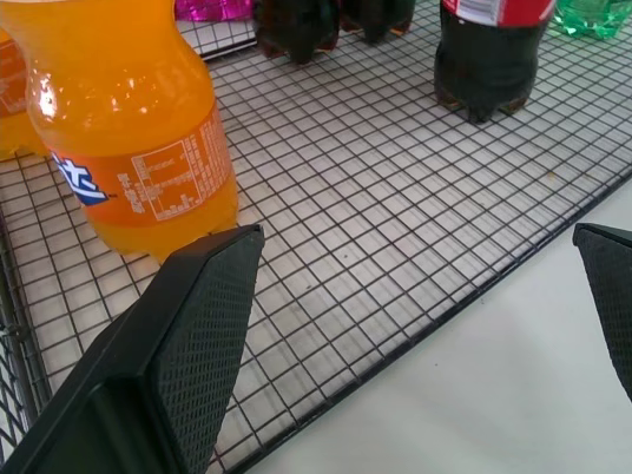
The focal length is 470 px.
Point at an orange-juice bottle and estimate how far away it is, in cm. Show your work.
Location: (112, 96)
Opposite edges: (27, 107), (197, 54)
Span in pixels = √((197 − 27)² + (107 − 54)²) = 178 px
True span ≈ 6.1 cm
Depth = focal length × true span / span in pixels = 470 × 6.1 / 178 = 16.1 cm
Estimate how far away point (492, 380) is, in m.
0.17
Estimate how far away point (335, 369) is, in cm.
17.4
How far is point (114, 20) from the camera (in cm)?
14.3
